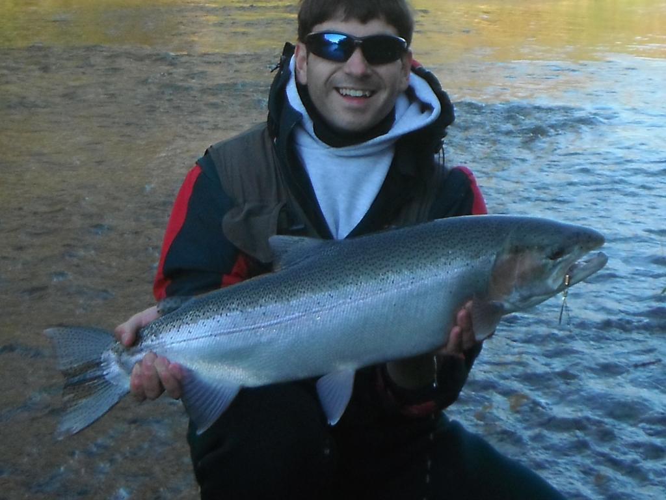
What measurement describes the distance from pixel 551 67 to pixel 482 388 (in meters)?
8.68

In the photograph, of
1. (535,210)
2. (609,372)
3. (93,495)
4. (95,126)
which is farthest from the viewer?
(95,126)

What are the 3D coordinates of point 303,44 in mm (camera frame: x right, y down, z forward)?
(-94, -652, 3049)

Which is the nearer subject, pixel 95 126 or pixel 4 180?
pixel 4 180

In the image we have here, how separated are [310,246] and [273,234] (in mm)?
241

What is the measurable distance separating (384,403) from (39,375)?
6.29ft

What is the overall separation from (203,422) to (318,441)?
1.07ft

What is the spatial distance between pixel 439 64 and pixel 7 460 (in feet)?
31.5

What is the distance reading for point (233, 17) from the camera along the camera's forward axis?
17.4 meters

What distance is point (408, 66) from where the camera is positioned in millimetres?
3059

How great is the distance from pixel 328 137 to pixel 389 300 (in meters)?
0.68

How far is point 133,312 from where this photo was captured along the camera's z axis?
4789 mm

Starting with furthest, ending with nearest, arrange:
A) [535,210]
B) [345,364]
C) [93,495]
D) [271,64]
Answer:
[271,64]
[535,210]
[93,495]
[345,364]

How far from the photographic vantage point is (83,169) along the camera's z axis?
24.5ft

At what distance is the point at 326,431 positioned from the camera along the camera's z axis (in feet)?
9.09

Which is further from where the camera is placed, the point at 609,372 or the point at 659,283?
the point at 659,283

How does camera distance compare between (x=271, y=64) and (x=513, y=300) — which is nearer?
(x=513, y=300)

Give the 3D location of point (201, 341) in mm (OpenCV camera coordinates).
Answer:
(-361, 251, 2641)

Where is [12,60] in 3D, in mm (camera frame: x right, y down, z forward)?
(-4127, -2435, 12367)

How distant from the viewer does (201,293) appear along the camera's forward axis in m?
2.84

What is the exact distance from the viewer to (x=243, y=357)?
2648 mm

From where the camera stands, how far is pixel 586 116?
919 cm

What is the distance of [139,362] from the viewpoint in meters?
2.64
